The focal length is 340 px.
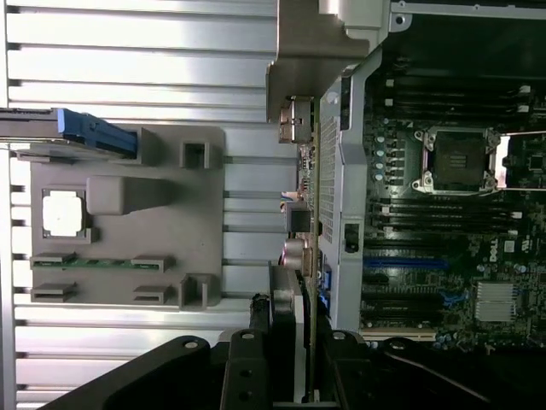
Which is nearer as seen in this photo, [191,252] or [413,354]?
[413,354]

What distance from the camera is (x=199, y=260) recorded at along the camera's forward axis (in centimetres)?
39.1

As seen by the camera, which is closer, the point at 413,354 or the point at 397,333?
the point at 413,354

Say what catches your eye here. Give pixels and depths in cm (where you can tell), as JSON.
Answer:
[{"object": "gpu", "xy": [305, 196]}, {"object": "green memory stick", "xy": [95, 261], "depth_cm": 37.3}]

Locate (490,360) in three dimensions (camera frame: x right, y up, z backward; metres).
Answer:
(0.249, -0.173, -0.380)

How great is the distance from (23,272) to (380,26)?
44.9 centimetres

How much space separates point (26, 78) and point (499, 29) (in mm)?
468

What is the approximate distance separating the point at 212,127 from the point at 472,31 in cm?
25.8

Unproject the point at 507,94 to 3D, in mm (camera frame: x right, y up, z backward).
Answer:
(258, 126, -365)

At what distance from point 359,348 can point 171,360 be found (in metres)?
0.06

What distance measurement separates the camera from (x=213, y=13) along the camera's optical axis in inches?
14.83

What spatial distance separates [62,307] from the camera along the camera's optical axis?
1.304 feet

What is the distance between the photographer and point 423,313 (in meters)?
0.39

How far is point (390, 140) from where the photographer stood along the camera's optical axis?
1.216ft

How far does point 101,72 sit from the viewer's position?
38.0 centimetres

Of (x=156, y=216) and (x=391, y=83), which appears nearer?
(x=391, y=83)

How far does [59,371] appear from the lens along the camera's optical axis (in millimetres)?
402

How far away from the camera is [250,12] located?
377mm
